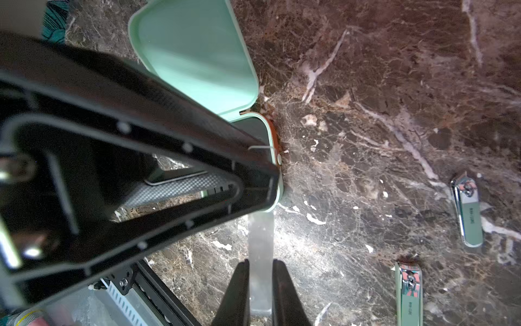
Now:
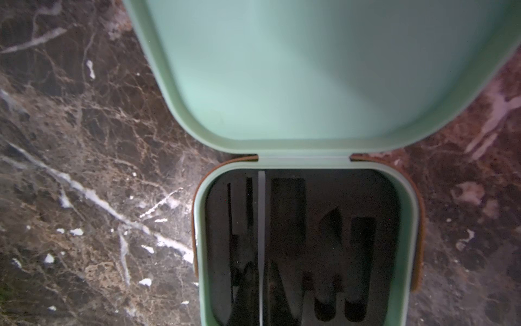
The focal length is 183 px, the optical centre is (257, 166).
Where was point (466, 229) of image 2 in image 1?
[313, 139]
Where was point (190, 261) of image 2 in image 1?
hidden
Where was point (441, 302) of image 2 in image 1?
[312, 183]
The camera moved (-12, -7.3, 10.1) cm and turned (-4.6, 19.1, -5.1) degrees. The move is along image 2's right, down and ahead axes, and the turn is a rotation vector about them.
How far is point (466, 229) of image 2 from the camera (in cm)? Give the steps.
In image 1: (313, 139)
Lens distortion: small
Without the rotation = (313, 139) rotated by (4.6, -19.1, 5.1) degrees = (253, 128)
Disparity in x = 253 - 466 = -213 px
Pixels from centre = 253 - 257 = -4 px
Depth = (focal length * move right - pixels from centre * move ahead) / disparity = (183 * (-12) - (-4) * 10.1) / (-213) = (-2196 - (-40.4)) / (-213) = -2155.6 / (-213) = 10.1 cm
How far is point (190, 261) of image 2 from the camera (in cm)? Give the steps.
In image 1: hidden, so can't triangulate
Estimated depth ≈ 11.6 cm
